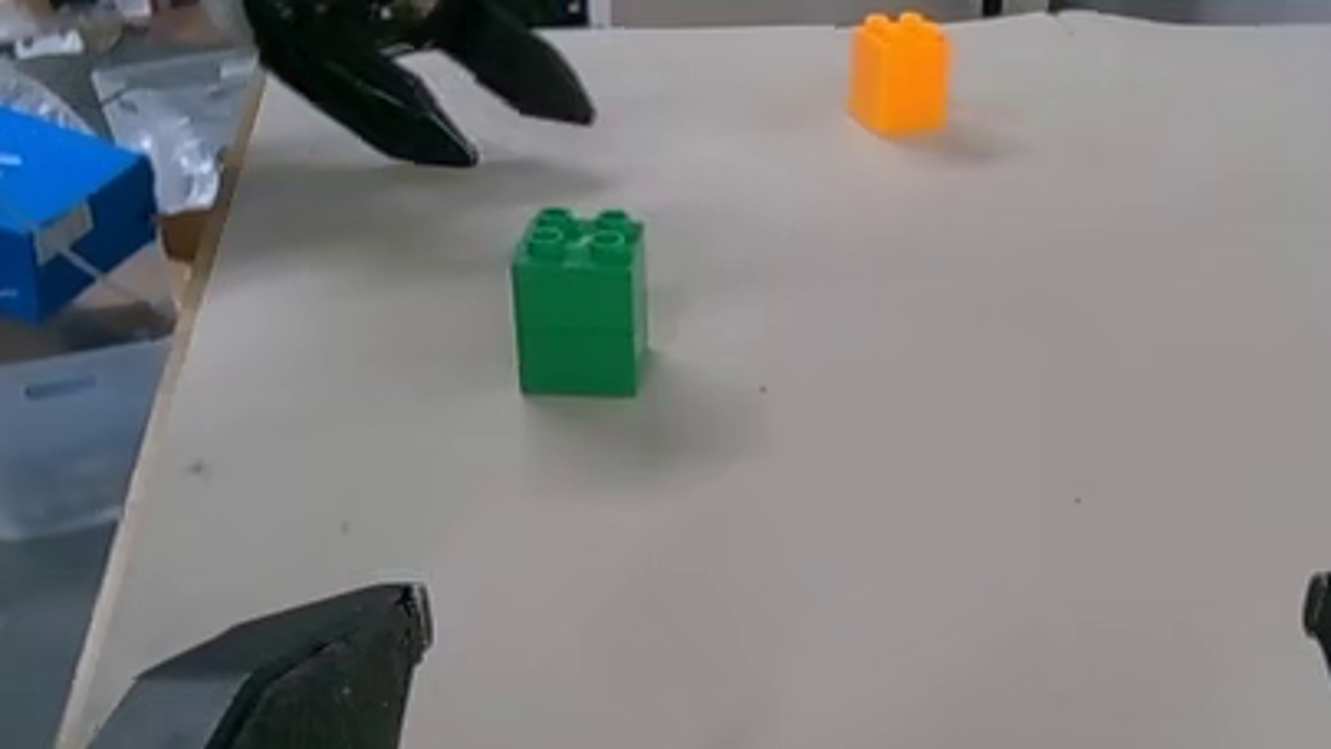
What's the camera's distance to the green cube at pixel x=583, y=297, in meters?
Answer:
Depth: 0.333 m.
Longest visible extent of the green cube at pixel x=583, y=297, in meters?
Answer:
It measures roughly 0.048 m.
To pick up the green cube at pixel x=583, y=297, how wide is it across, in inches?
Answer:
Something like 1.3 in.
